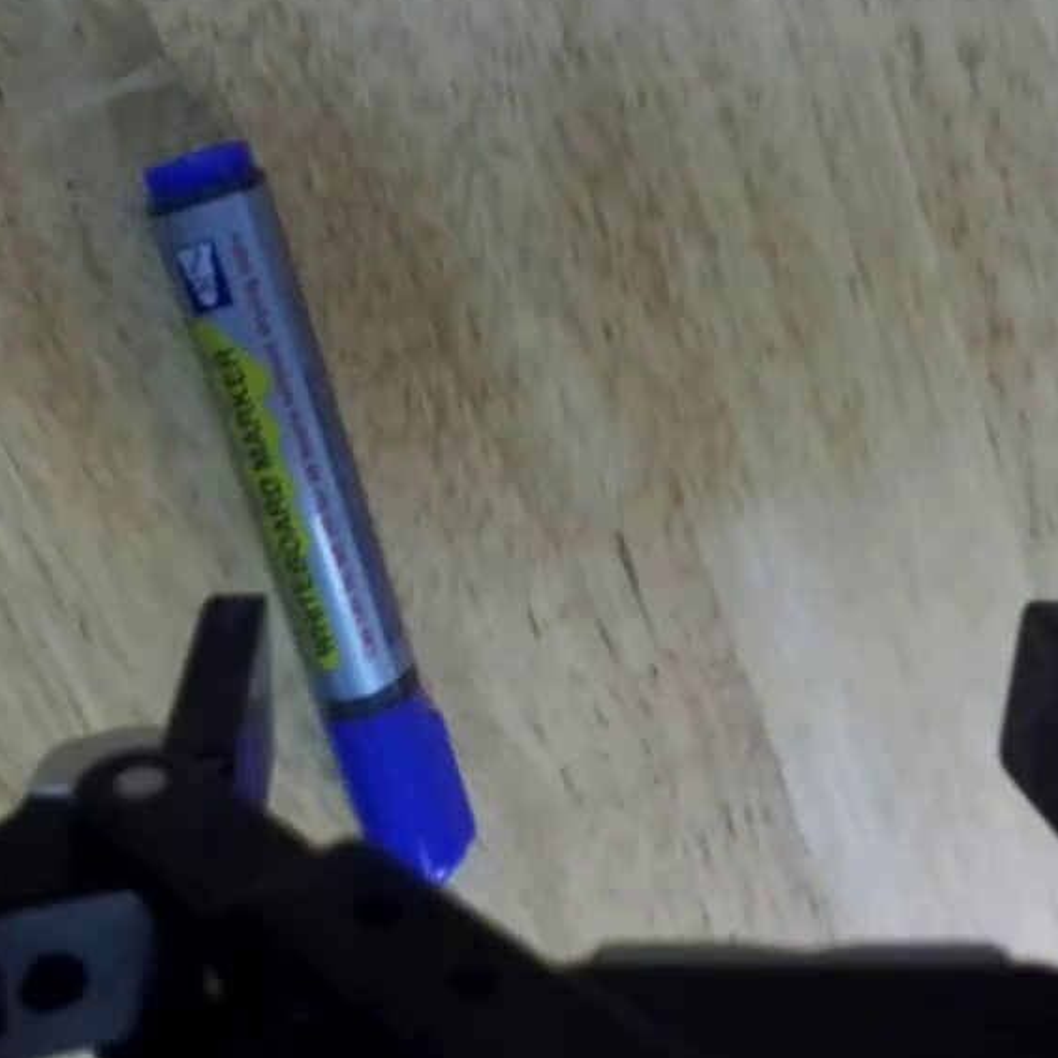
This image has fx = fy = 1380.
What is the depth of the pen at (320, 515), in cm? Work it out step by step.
True span ~ 1.7 cm
Endpoints: (262, 535), (365, 500)
Span in the image = sqrt((365 - 262)**2 + (535 - 500)**2) = 109 px
Depth = focal length * true span / span in the image = 1380 * 1.7 / 109 = 21.5 cm
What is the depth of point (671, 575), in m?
0.237
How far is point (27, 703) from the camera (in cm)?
24.7
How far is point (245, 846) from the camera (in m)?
0.105
